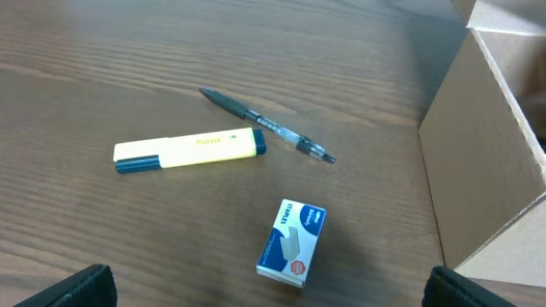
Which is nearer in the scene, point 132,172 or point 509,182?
point 509,182

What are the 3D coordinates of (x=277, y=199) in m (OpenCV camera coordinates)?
(0.003, 0.035, 0.251)

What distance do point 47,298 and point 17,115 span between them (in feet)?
0.98

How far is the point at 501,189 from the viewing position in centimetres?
16.9

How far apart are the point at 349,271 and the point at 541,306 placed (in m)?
0.12

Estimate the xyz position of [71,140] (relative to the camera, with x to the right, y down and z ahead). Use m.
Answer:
(-0.171, -0.011, 0.281)

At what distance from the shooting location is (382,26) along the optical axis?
16.60 inches

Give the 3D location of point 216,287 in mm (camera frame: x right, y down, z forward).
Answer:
(-35, 84, 207)

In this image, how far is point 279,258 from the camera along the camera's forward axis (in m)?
0.20

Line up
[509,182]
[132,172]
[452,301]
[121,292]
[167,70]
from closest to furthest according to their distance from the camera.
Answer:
[452,301] → [509,182] → [121,292] → [132,172] → [167,70]

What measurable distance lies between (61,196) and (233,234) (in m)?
0.13

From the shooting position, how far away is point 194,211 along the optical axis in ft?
0.79

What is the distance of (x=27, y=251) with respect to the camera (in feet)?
0.71

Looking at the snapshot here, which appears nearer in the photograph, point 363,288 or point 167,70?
point 363,288

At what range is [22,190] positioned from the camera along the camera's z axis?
0.25 meters

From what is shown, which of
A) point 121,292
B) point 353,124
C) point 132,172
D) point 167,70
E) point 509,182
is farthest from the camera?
point 167,70

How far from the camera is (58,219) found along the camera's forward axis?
23.3 cm

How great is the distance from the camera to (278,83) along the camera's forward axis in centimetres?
34.1

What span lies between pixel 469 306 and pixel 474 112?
16.6 centimetres

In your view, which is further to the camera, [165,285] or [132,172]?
[132,172]

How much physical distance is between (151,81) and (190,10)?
146mm

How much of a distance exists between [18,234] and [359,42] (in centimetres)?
37.3

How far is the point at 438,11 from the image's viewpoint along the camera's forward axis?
451mm
